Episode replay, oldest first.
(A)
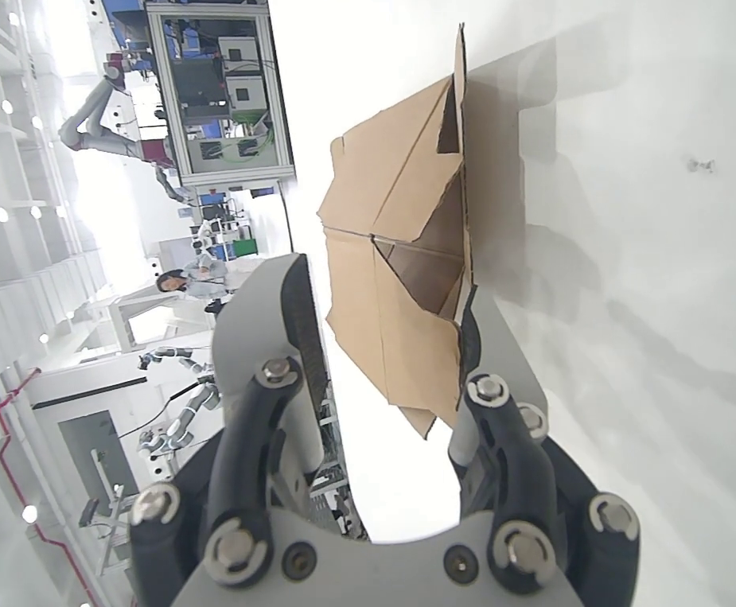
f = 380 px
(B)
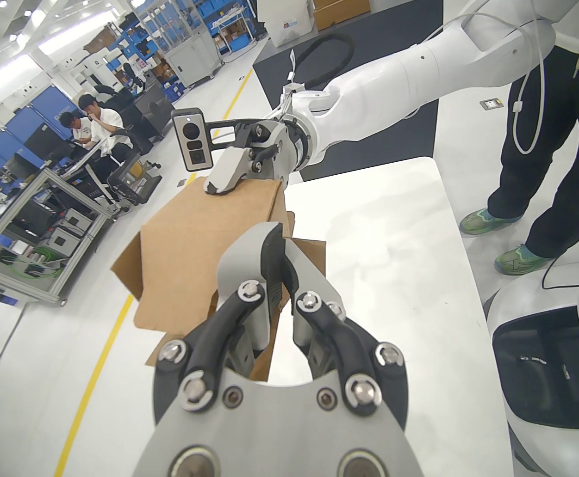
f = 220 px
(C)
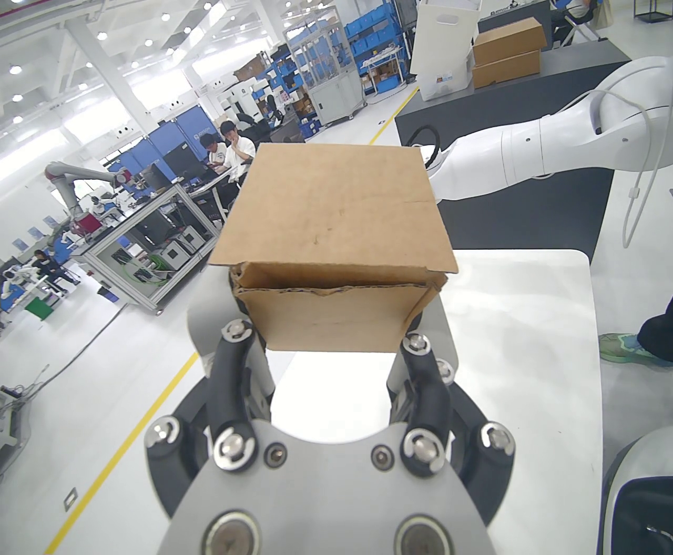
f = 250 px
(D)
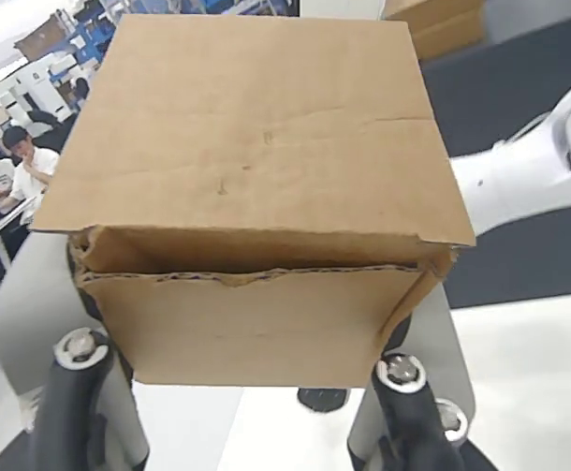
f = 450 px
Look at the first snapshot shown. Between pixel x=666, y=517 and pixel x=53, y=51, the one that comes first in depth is pixel x=666, y=517.
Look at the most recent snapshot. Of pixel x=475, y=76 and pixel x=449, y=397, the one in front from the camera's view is pixel x=449, y=397.
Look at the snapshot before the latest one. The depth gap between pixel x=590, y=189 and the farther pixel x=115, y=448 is 79 cm.
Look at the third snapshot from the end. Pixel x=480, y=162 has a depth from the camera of 131 cm.
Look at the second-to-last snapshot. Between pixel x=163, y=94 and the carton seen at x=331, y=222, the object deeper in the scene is pixel x=163, y=94.
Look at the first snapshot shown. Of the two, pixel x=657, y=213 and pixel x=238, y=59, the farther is pixel x=238, y=59.
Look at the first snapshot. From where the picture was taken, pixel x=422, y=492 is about 33 cm away.
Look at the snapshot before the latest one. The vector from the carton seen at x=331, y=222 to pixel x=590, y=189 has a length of 130 cm.
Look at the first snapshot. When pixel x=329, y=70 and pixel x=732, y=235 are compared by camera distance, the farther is pixel x=329, y=70.
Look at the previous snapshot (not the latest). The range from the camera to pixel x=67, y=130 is 497 cm.
